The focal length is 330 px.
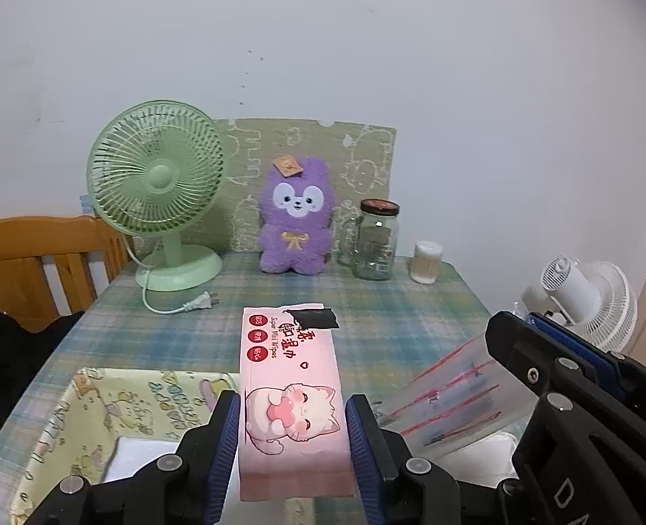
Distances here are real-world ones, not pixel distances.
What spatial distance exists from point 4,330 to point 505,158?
128.1 centimetres

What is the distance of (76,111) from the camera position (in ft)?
1.738

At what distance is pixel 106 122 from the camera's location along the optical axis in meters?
0.555

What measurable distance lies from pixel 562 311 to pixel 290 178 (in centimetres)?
68.6

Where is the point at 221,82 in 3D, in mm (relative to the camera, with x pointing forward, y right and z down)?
(564, -185, -360)

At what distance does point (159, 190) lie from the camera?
0.434 meters

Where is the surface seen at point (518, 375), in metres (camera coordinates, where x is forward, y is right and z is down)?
(0.097, 0.070, 0.036)

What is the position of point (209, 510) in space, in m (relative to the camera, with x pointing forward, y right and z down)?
(0.058, -0.025, 0.056)

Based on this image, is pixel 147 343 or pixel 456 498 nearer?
pixel 456 498

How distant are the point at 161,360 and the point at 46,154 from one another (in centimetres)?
60.6

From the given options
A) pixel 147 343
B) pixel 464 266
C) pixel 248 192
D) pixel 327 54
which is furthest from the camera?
pixel 464 266

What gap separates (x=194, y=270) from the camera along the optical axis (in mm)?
578

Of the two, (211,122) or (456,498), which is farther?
(211,122)

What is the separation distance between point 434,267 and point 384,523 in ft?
1.984

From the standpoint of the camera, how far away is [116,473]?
217mm

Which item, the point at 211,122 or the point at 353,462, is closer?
the point at 353,462

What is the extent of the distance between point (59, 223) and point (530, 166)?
3.672 feet

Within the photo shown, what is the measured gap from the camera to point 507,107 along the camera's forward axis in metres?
0.618

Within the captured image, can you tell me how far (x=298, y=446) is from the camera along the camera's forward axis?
10.4cm

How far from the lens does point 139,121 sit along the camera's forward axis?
0.392 meters

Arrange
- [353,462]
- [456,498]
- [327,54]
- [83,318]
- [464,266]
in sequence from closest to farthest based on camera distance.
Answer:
[456,498], [353,462], [83,318], [327,54], [464,266]

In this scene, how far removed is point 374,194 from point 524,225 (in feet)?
1.327

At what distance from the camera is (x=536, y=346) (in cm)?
9.7
